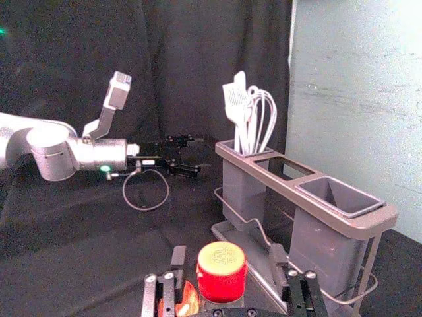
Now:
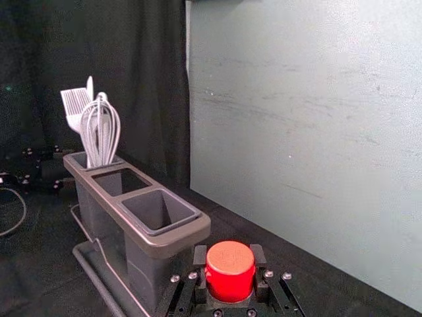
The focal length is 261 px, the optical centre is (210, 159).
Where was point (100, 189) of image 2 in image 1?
[269, 174]
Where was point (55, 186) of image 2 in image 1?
[196, 170]
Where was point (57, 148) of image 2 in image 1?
[190, 137]
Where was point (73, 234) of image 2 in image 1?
[205, 214]
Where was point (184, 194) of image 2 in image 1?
hidden
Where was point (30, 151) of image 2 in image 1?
[170, 139]
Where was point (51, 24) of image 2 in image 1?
[171, 27]
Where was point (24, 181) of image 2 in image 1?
[172, 164]
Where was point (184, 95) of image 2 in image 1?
[284, 89]
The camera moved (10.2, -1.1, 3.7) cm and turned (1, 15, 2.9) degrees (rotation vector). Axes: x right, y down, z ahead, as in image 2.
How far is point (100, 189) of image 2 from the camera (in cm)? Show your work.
Same point in image 1: (269, 174)
Lens distortion: small
Without the rotation = (269, 174) rotated by (-1, -15, -2.9) degrees = (201, 177)
Parallax in x = 201 - 100 = 101 px
Pixels from centre = 201 - 210 = -9 px
Depth = (focal length * move right - pixels from centre * move ahead) / parallax = (261 * 10.2 - (-9) * 3.7) / 101 = (2662.2 - (-33.3)) / 101 = 2695.5 / 101 = 26.7 cm
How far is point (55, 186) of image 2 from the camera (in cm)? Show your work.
Same point in image 1: (196, 170)
Lens distortion: small
Without the rotation = (196, 170) rotated by (-1, -15, -2.9) degrees = (126, 178)
Parallax in x = 126 - 55 = 71 px
Pixels from centre = 126 - 210 = -84 px
Depth = (focal length * move right - pixels from centre * move ahead) / parallax = (261 * 10.2 - (-84) * 3.7) / 71 = (2662.2 - (-310.8)) / 71 = 2973 / 71 = 41.9 cm
